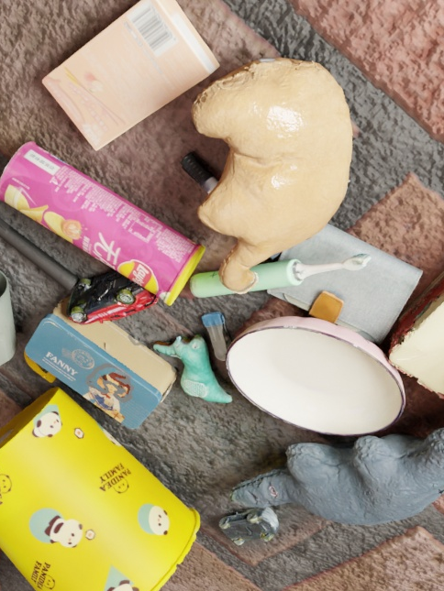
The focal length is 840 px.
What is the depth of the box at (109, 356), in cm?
101.0
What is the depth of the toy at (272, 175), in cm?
73.9
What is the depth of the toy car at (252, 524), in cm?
112.5
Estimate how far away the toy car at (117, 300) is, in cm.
93.7
